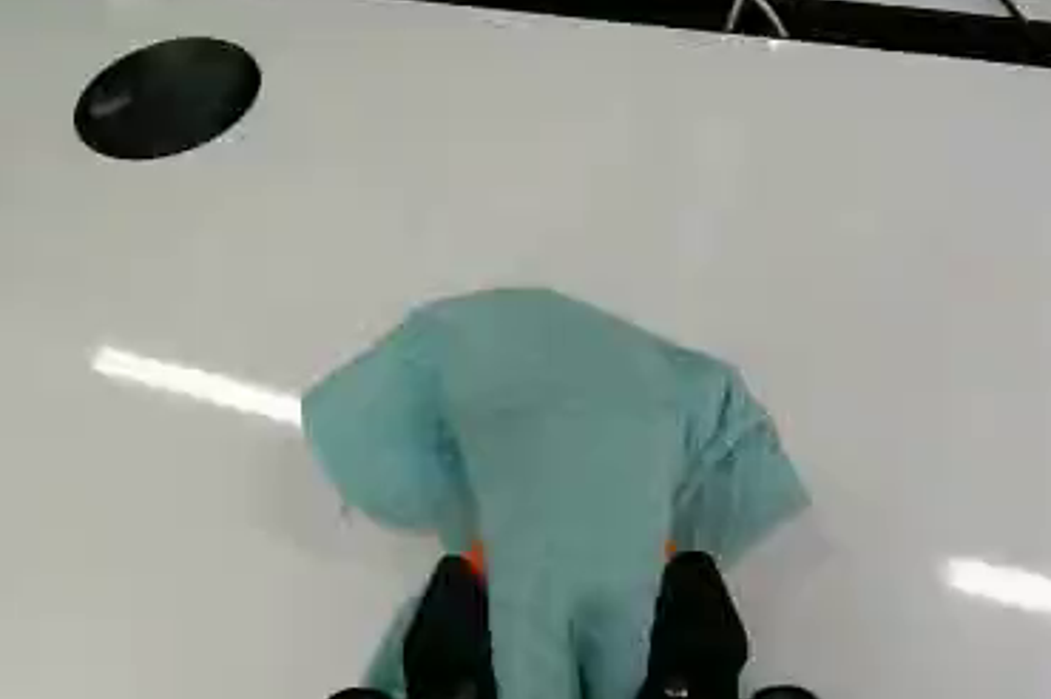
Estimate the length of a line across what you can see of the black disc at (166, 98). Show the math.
Physical size ≈ 8.9 cm
Endpoints: (74, 129), (260, 67)
Apparent size = √((260 - 74)² + (129 - 67)²) = 196 px
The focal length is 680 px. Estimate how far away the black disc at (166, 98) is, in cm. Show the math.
Depth = focal length · physical size / apparent size = 680 · 8.9 / 196 = 30.9 cm
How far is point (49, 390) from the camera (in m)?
0.243
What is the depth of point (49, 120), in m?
0.316
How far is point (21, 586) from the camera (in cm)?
20.9
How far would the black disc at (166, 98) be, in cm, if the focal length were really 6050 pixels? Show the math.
Depth = focal length · physical size / apparent size = 6050 · 8.9 / 196 = 274.7 cm
